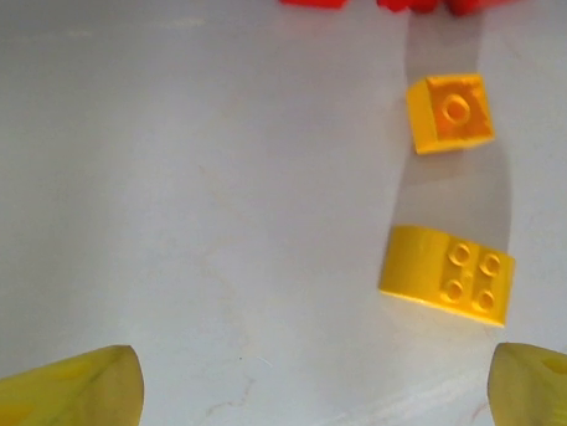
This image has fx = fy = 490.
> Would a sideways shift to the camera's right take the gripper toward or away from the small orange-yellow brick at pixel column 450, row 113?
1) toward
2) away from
1
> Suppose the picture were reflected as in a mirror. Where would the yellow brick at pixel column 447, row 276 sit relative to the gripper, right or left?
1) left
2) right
1
